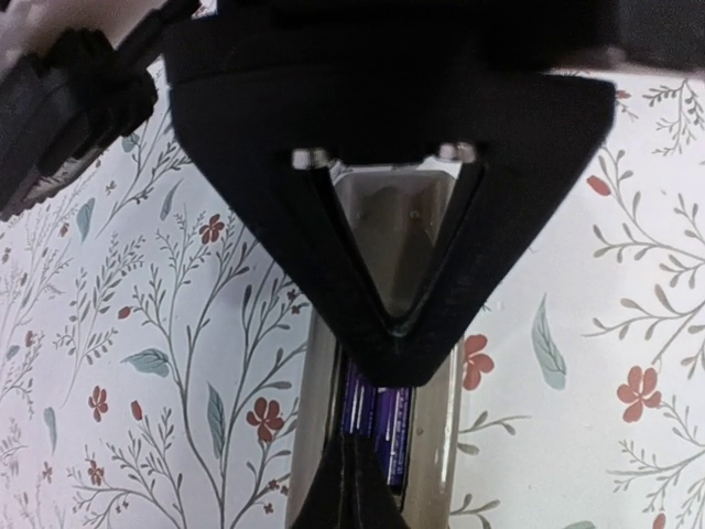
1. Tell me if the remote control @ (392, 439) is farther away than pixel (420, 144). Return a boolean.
true
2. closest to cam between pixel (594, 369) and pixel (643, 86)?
That's pixel (594, 369).
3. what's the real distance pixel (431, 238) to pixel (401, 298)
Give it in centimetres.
It comes to 2.4 centimeters.
